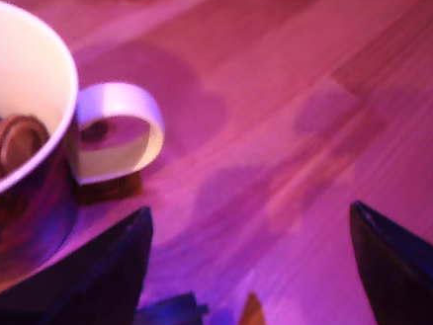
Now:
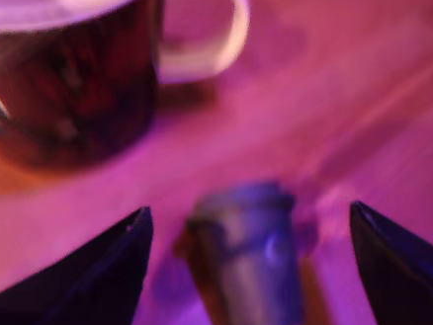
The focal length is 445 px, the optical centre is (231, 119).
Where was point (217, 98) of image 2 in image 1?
[142, 180]
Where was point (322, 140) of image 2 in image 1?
[242, 220]
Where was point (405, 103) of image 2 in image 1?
[318, 171]
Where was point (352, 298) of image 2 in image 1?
out of view
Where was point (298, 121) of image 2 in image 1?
[219, 201]
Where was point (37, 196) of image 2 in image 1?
out of view
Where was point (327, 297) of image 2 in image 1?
out of view
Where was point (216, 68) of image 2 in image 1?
[137, 165]
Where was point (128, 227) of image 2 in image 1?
on the gripper
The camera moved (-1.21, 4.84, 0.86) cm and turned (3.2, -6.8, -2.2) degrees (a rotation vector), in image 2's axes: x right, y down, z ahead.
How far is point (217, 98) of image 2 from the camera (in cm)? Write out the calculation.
Match in image 1: (142, 180)
Lens distortion: small
Without the rotation = (142, 180) rotated by (-3.2, 6.8, 2.2) degrees = (193, 202)
Shift in y = 202 - 98 = 104 px
Pixels from centre = 202 - 119 = 83 px
Depth = (focal length · move down - pixels from centre · move ahead) / shift = (445 · 4.84 - 83 · 0.86) / 104 = (2153.8 - 71.38) / 104 = 2082.42 / 104 = 20.0 cm
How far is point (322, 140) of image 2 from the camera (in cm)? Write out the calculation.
Match in image 1: (242, 220)
Lens distortion: small
Without the rotation = (242, 220) rotated by (-3.2, 6.8, 2.2) degrees = (291, 249)
Shift in y = 249 - 140 = 109 px
Pixels from centre = 249 - 119 = 130 px
Depth = (focal length · move down - pixels from centre · move ahead) / shift = (445 · 4.84 - 130 · 0.86) / 109 = (2153.8 - 111.8) / 109 = 2042 / 109 = 18.7 cm
